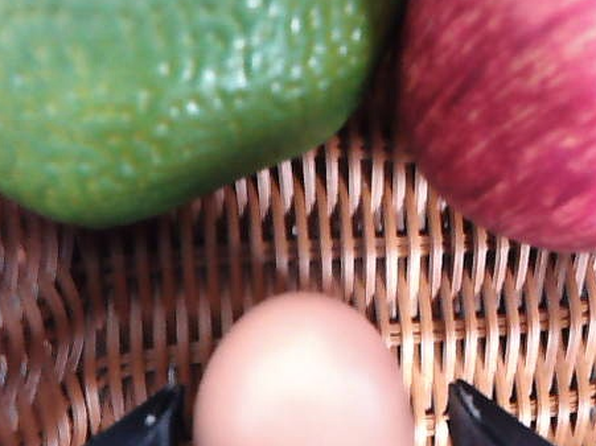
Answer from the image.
From the camera, how far is the egg at pixel x=303, y=433? I need it in m.
0.103

Find out if the basket at pixel x=317, y=226 is farther than 0.07 meters from the camera
True or false?
True.

Which of point x=120, y=404 and point x=271, y=310 is at the greater distance from the camera?
point x=120, y=404

Along the optical axis, what's the offset from point x=172, y=52 to point x=391, y=56? I need it in m.
0.030

Quick one: depth of point x=119, y=62? I need it in m.
0.085

Is point x=315, y=255 further away from the camera than point x=301, y=87? True or false?
True.

